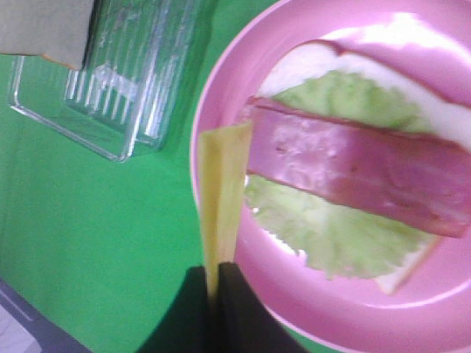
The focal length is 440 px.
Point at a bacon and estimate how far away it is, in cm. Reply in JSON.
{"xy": [416, 179], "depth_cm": 22.1}
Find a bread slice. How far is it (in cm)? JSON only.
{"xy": [25, 22], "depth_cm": 32.3}
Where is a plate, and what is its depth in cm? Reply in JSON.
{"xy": [424, 32], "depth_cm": 23.6}
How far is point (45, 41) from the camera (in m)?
0.341
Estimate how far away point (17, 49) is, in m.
0.326
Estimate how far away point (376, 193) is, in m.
0.231
